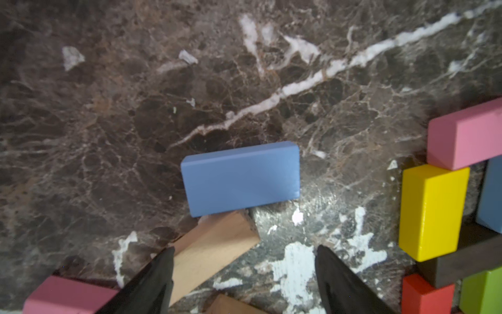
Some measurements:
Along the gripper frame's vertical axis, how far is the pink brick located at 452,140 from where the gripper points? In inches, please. up 2.0
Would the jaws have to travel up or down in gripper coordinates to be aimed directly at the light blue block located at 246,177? up
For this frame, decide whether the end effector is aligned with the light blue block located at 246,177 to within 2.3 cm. no
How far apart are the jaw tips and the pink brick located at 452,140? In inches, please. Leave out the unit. 5.3
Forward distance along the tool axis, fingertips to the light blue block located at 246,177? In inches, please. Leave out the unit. 0.6
